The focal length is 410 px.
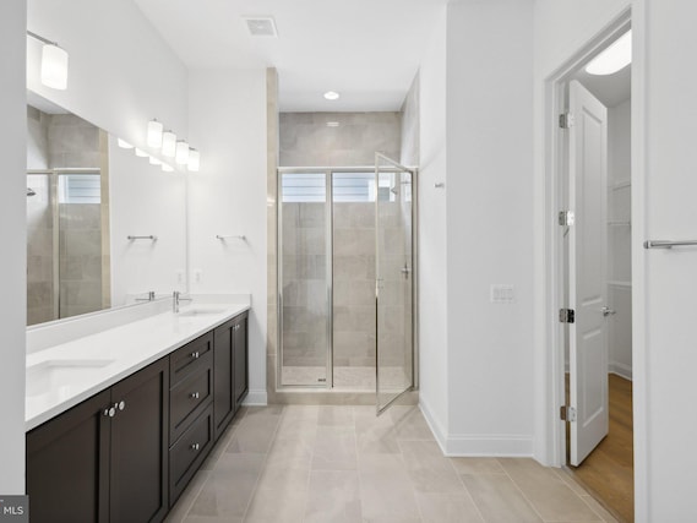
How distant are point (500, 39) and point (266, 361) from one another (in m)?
2.99

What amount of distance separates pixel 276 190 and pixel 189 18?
1399 millimetres

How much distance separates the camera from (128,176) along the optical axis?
2651 millimetres

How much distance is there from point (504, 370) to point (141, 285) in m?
2.48

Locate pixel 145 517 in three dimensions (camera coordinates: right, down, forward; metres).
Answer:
(-0.83, 1.05, 1.67)

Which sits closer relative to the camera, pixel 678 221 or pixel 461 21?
pixel 678 221

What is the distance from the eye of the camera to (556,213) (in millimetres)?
2486

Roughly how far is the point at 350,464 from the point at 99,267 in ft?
6.17

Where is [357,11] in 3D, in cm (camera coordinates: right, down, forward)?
(6, -171, 284)

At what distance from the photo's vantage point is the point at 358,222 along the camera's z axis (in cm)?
382

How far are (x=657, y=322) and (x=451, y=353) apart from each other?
1.23 meters

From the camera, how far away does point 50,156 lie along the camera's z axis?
196cm

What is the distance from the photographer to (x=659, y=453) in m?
1.61

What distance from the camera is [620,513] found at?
205 cm

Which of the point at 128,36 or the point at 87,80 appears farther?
the point at 128,36

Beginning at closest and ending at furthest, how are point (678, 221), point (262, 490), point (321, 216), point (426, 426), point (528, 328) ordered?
point (678, 221) → point (262, 490) → point (528, 328) → point (426, 426) → point (321, 216)

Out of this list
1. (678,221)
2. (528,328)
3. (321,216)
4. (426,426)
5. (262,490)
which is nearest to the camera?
(678,221)

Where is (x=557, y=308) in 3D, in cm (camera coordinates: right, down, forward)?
(123, 27, 249)

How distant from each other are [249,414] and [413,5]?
324 cm

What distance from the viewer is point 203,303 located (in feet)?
11.8

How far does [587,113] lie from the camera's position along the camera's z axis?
261 cm

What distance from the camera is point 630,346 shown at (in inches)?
168

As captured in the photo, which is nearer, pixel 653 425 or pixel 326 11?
pixel 653 425
